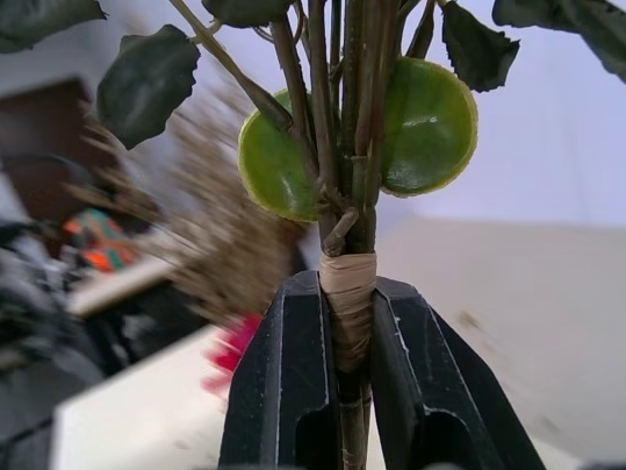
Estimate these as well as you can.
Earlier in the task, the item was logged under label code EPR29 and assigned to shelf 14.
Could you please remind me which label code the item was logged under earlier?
The item was logged under label code EPR29.
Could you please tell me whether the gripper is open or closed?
Closed around an object
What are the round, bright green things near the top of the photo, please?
Artificial citrus slices, probably limes
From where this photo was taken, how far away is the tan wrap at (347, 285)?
Around 0.084m.
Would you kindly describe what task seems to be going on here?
The gripper seems to be holding up or moving a bunch of artificial plant stems.
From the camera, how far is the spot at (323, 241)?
Around 0.087m.
